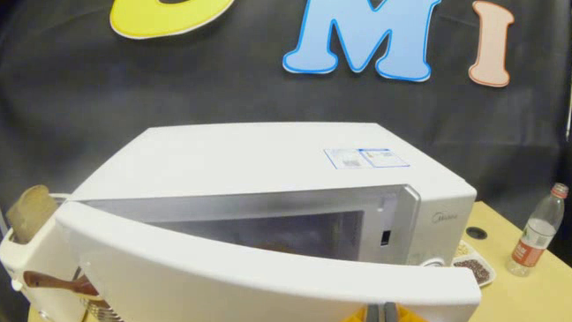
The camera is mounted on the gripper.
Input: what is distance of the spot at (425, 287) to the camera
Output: 0.119 meters
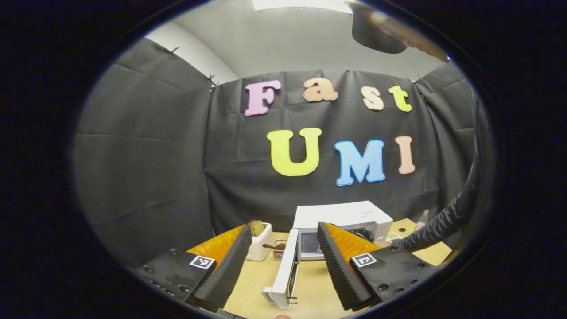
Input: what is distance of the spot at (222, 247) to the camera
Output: 0.089 meters
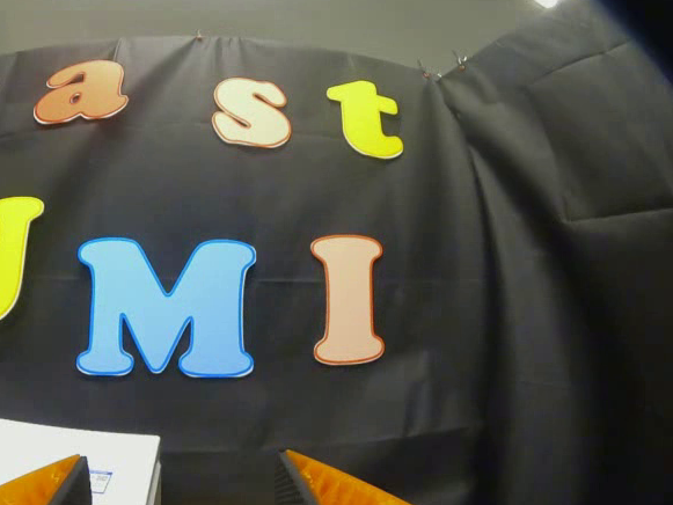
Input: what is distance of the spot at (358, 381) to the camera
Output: 0.719 meters
